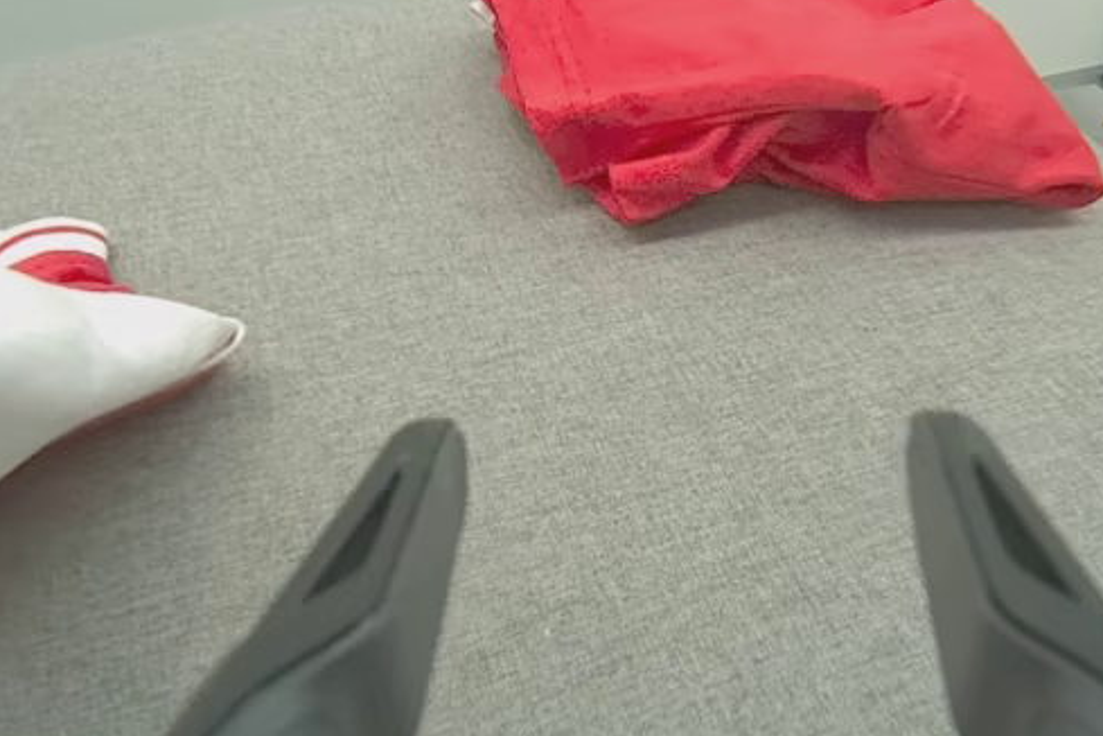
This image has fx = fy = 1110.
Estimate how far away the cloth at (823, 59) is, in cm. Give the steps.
True span ≈ 14.9 cm
Endpoints: (505, 71), (1019, 52)
Apparent span = √((1019 - 505)² + (71 - 52)²) = 514 px
Depth = focal length × true span / apparent span = 1110 × 14.9 / 514 = 32.2 cm
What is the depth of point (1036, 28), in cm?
95.2
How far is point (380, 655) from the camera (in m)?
0.086
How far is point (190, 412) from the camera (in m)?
0.250
